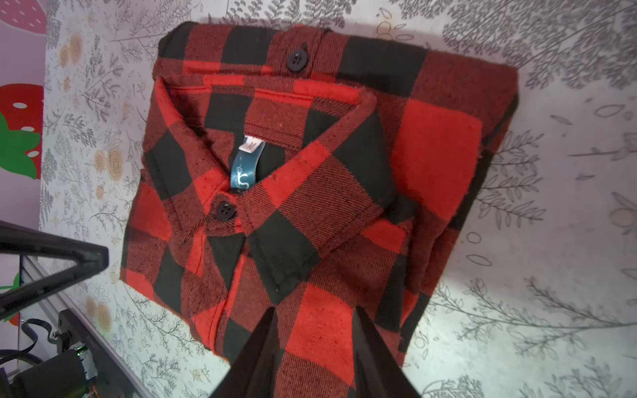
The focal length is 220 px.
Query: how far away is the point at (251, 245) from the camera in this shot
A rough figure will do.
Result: 12 centimeters
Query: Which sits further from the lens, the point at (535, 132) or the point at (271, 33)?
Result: the point at (271, 33)
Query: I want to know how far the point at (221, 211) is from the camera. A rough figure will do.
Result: 14 centimeters
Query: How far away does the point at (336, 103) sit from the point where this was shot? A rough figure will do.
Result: 12 centimeters
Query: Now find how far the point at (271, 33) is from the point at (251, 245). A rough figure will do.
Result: 12 centimeters
